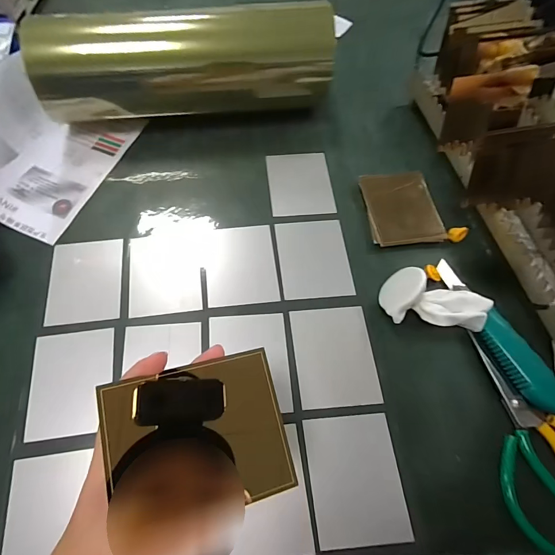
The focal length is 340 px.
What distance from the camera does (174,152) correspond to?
452mm

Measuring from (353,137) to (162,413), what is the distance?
0.438 m

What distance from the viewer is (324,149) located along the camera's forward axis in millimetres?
465

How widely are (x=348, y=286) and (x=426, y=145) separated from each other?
0.803ft

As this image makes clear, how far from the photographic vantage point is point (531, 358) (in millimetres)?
358

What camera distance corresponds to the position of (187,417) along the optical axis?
398mm

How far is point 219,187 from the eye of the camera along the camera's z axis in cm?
43.1

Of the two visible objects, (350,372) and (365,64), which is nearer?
(350,372)

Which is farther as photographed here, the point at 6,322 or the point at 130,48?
the point at 130,48

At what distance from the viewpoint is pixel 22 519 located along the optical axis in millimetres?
282

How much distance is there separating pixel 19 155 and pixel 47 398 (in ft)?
1.021

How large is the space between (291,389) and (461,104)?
467mm

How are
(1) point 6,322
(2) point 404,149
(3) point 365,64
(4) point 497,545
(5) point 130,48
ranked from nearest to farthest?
(4) point 497,545
(1) point 6,322
(5) point 130,48
(2) point 404,149
(3) point 365,64

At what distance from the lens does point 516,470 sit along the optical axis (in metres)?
0.331

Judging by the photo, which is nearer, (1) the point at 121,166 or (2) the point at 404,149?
(1) the point at 121,166

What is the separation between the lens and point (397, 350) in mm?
361

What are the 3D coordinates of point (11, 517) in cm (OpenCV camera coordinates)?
(-23.0, 20.7, 27.5)

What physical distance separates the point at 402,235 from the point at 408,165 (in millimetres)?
117

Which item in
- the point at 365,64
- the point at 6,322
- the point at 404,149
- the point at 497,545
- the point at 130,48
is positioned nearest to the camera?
the point at 497,545

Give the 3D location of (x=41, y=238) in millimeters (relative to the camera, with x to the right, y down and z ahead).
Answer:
(-282, -46, 379)

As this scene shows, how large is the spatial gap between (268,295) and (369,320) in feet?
0.366

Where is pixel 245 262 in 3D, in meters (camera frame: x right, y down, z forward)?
(-0.039, -0.018, 0.394)

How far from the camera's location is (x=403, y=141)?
48.6 cm
